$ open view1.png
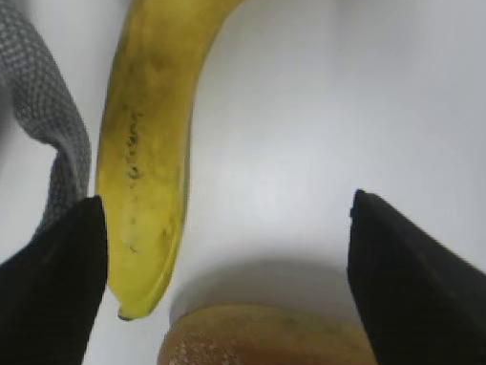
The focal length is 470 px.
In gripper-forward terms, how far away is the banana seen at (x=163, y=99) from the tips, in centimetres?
about 6.1 cm
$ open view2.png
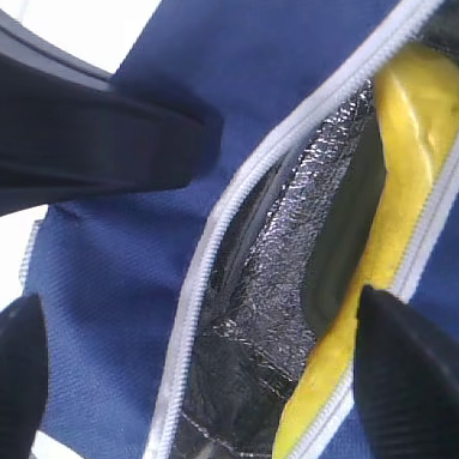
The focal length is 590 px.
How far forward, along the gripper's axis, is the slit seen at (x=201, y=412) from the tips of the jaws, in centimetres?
about 12.2 cm
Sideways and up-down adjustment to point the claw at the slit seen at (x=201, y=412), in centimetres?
right by 0.3 cm and down by 13.7 cm
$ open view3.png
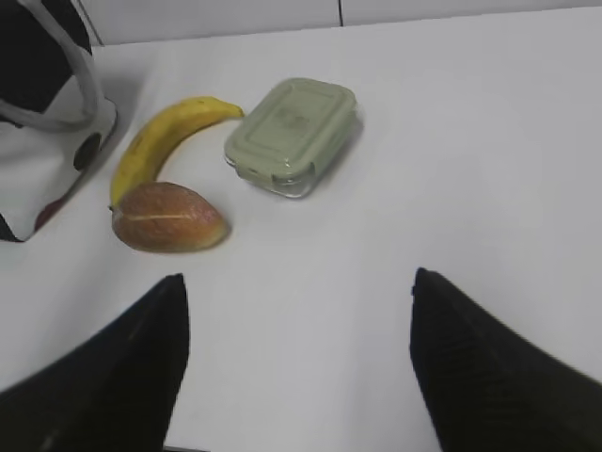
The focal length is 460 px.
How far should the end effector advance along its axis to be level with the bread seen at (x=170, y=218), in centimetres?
about 28.6 cm
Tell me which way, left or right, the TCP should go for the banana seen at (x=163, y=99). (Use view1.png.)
left
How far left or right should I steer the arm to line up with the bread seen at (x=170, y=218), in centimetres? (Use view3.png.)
left by 11.3 cm
